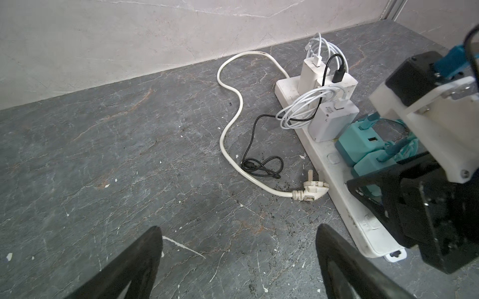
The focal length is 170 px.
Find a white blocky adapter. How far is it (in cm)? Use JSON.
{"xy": [336, 113], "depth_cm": 23.3}
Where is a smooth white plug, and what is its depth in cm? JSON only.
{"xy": [316, 188], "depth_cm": 23.9}
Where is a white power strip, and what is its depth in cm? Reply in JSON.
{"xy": [375, 241], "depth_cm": 19.5}
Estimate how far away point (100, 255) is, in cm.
22.1
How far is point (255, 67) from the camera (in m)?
0.433
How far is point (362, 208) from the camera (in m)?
0.216
